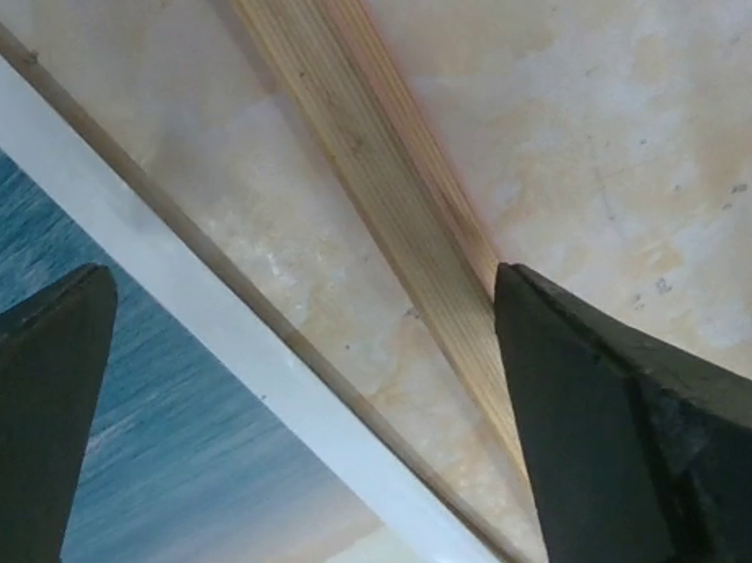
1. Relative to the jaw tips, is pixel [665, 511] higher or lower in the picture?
Lower.
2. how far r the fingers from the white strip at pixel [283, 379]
4.7 centimetres.
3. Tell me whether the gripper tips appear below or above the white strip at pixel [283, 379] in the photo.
Above.
